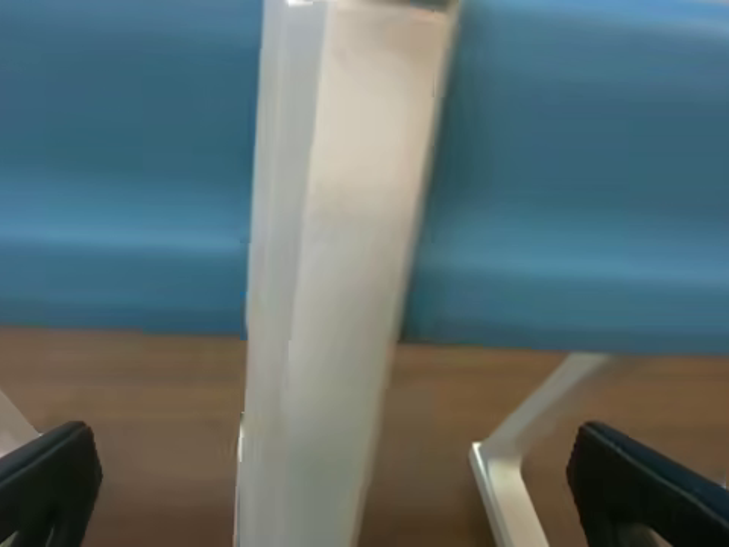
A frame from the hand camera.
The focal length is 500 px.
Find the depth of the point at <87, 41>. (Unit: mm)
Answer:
82 millimetres
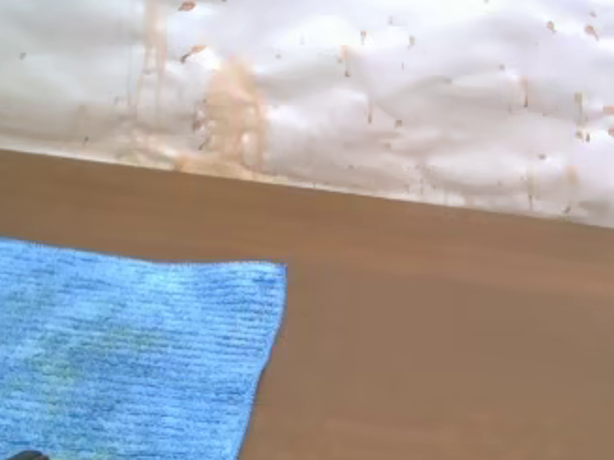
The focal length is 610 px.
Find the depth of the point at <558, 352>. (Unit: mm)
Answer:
415 millimetres
